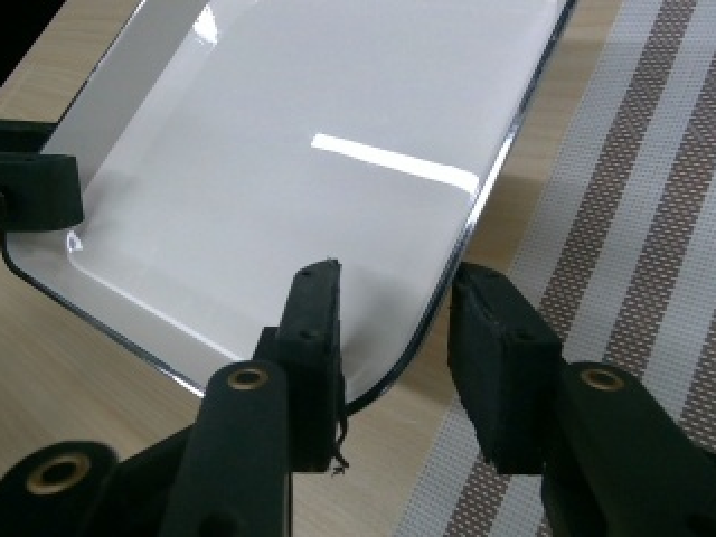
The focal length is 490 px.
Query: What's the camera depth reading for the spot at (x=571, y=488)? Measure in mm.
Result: I'd say 64 mm.
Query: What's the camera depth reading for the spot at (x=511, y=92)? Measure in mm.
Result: I'd say 108 mm.
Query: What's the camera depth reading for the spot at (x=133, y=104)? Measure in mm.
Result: I'd say 176 mm.
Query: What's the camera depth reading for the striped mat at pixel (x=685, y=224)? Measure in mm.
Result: I'd say 154 mm.
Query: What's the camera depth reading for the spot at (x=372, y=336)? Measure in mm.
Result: I'd say 97 mm.
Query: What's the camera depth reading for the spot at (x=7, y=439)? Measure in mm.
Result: I'd say 242 mm.
